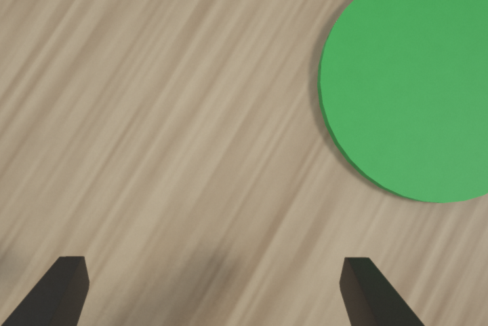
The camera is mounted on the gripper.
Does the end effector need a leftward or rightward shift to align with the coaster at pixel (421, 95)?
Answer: right
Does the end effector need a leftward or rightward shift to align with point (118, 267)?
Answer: left
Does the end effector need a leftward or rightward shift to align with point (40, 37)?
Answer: left
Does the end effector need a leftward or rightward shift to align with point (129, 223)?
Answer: left
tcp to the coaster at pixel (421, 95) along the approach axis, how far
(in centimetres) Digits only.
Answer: 6.0
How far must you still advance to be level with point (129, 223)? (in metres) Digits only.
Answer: 0.032
